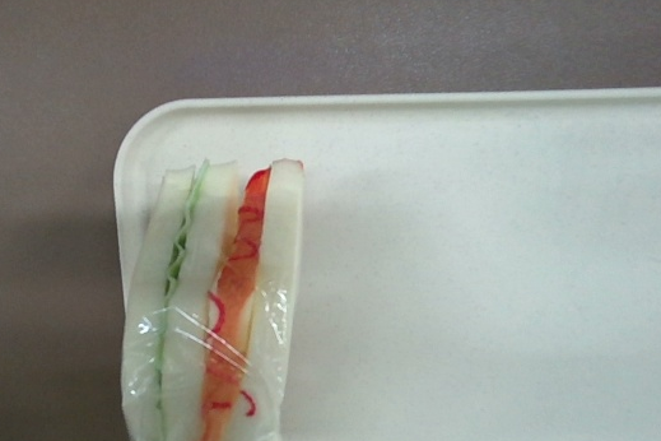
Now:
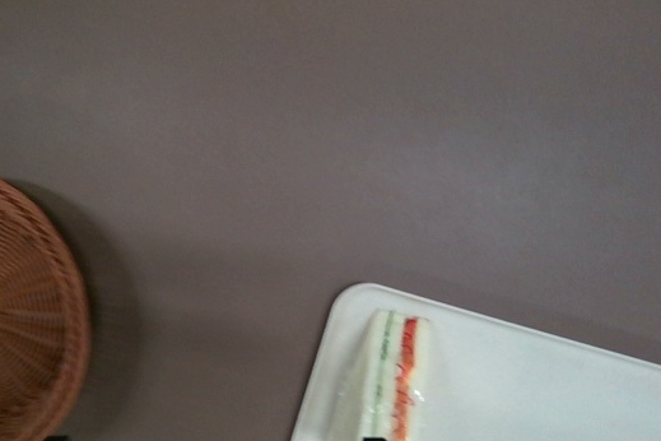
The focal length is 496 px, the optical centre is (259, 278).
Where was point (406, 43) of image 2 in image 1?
out of view
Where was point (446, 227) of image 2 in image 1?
out of view
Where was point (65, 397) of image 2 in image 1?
out of view
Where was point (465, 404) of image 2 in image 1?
[438, 305]
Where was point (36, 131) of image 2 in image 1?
out of view
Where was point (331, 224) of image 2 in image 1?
[51, 12]
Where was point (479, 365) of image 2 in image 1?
[444, 215]
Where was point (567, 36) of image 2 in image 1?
out of view
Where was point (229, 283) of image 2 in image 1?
out of view
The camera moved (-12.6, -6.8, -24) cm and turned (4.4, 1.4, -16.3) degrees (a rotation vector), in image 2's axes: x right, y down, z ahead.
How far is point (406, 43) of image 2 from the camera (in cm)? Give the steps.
In image 1: out of view, so can't triangulate
Depth by eye ≈ 42.5 cm
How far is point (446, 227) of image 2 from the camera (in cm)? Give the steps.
In image 1: out of view, so can't triangulate
Depth by eye ≈ 44.1 cm
